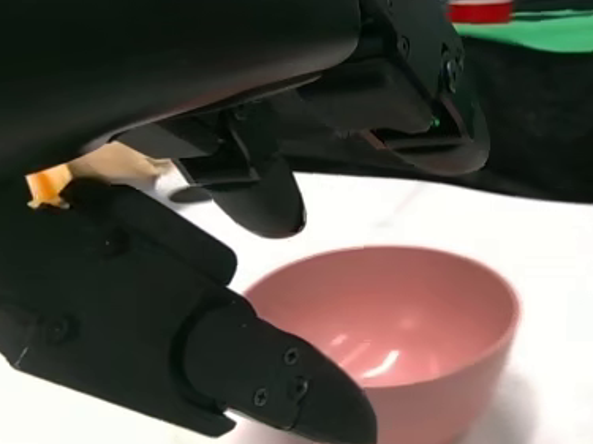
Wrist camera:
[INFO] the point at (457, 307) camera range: 0.305 m.
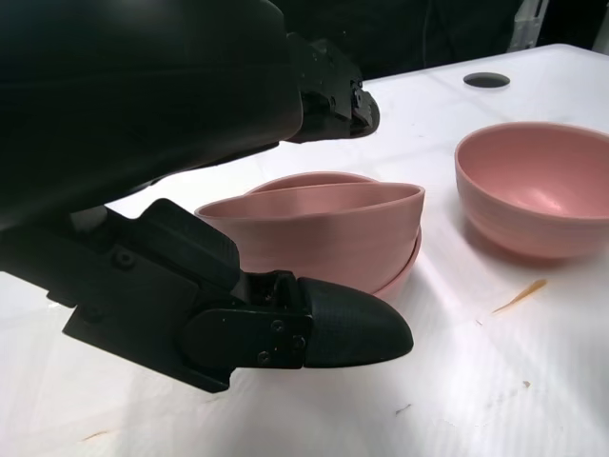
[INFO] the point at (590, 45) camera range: 1.154 m.
